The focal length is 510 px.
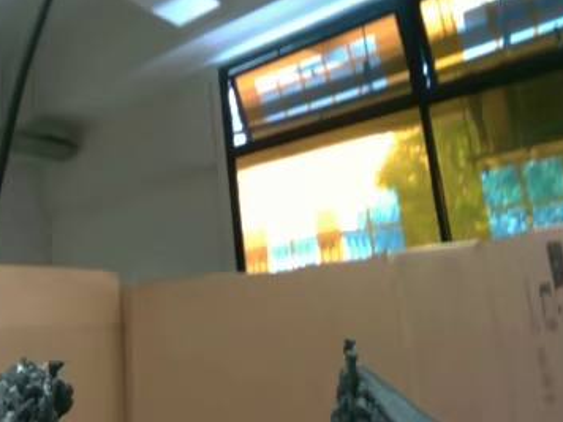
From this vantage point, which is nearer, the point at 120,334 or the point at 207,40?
the point at 120,334

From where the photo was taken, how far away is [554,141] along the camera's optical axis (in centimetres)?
282.9

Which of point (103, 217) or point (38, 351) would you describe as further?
point (103, 217)

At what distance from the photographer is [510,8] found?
2.905m

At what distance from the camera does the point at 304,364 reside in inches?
39.65

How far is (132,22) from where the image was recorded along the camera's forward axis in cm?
357.3

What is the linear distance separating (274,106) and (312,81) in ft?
1.011

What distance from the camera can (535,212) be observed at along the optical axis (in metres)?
2.840

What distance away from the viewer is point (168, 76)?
3.657m

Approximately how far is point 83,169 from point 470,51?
2995 mm

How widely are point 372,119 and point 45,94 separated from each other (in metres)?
2.657

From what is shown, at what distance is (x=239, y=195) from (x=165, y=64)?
1054 millimetres

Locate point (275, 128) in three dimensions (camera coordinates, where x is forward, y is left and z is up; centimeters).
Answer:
(352.8, 5.2, 56.2)

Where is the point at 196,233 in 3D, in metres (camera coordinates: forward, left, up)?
(3.532, 0.597, -0.152)

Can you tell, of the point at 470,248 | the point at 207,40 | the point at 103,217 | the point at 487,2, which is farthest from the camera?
the point at 103,217

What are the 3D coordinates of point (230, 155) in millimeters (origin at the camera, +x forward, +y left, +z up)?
(3524, 365, 383)

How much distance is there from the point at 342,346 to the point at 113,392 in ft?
2.183

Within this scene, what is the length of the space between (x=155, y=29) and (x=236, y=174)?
3.814ft

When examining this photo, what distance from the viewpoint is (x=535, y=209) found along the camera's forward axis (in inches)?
111.83

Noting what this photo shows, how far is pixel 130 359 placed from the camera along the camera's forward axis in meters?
1.265

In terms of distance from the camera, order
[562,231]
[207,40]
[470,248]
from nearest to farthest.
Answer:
[562,231] → [470,248] → [207,40]

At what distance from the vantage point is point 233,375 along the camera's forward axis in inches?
42.90
